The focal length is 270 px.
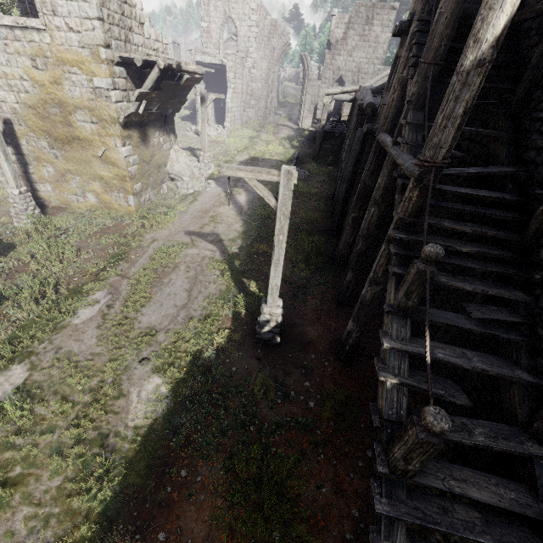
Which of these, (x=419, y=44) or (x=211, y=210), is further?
(x=211, y=210)

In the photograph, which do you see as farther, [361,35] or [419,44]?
[361,35]

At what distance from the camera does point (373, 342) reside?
8016 mm

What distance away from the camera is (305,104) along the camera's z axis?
101ft

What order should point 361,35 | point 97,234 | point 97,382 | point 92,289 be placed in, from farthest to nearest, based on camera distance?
point 361,35 > point 97,234 > point 92,289 > point 97,382

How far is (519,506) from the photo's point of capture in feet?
11.5

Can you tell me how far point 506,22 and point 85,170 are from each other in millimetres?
14766

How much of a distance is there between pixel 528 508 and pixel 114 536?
606cm

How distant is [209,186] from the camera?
54.1 feet

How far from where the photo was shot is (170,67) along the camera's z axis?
36.4ft

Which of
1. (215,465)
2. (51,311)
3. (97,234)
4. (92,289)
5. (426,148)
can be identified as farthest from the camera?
(97,234)

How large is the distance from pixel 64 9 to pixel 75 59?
4.54 ft

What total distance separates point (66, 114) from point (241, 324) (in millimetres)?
11521

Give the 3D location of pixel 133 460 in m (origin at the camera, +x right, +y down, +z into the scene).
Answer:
(-2.63, 3.60, 5.18)

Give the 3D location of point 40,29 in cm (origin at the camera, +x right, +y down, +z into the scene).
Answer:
(-830, -870, 975)

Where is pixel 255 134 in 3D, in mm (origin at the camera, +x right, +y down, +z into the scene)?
(-1614, -14092, 27922)

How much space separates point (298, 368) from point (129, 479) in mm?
4205

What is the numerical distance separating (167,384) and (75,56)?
12.3 metres

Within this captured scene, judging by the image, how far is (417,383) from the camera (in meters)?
4.18

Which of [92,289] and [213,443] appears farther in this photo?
[92,289]

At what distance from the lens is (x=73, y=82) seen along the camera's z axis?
10.6 m

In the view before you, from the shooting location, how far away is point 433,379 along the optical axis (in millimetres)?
4312

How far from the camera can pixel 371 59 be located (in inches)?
1089
